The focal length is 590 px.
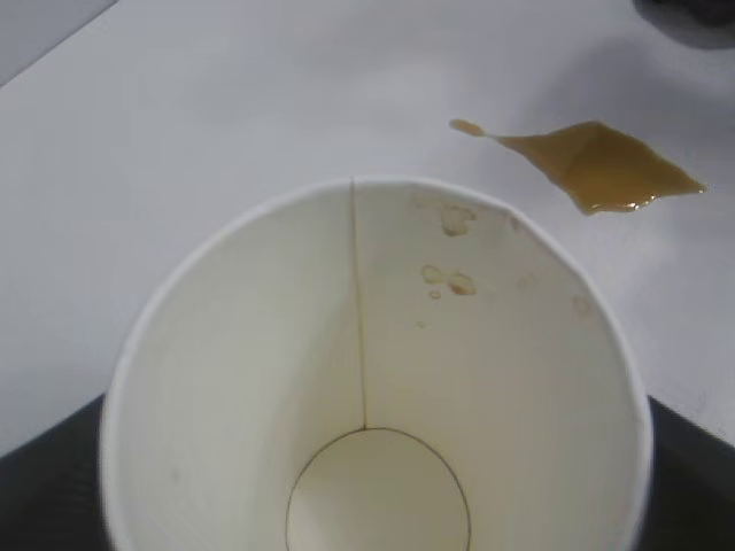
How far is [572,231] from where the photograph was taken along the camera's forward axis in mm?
241

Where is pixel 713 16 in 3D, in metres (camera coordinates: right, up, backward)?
(0.158, 0.114, -0.279)

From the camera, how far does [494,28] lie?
291mm

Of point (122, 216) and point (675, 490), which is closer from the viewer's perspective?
point (675, 490)

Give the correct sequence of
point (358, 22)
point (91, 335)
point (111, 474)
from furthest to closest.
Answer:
point (358, 22)
point (91, 335)
point (111, 474)

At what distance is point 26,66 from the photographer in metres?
0.30

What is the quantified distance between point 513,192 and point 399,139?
5.6 cm

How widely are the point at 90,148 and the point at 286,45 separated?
10.6 centimetres

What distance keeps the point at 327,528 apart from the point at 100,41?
0.27 meters

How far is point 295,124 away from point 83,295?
0.12m

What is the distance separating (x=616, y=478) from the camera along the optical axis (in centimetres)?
9.0

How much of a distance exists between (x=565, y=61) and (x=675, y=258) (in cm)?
10.7

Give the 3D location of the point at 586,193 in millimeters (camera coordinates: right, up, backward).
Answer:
(88, 28, -248)

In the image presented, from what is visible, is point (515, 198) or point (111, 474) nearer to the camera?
point (111, 474)

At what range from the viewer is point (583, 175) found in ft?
0.83

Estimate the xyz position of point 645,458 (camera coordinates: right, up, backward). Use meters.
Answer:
(0.039, -0.028, -0.085)

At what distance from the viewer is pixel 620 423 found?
9.2 centimetres

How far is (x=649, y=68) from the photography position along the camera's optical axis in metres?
0.27

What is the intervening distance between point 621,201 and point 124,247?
0.21 metres

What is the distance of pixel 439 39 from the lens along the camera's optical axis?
291 mm

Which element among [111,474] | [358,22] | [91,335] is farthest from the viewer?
[358,22]

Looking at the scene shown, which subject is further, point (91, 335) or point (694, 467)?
point (91, 335)

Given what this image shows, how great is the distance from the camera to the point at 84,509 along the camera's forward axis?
8.0 cm
